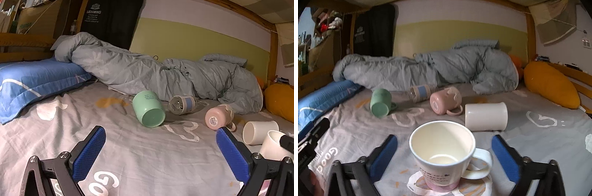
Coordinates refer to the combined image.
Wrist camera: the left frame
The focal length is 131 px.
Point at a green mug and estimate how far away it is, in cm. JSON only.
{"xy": [149, 108], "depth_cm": 34.8}
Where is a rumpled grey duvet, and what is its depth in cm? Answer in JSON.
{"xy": [161, 74], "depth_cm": 65.6}
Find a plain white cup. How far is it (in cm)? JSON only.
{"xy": [260, 131], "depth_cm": 28.5}
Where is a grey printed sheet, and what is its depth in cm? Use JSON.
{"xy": [152, 162], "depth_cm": 21.3}
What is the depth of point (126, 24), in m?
0.957
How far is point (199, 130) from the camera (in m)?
0.389
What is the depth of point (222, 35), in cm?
103.1
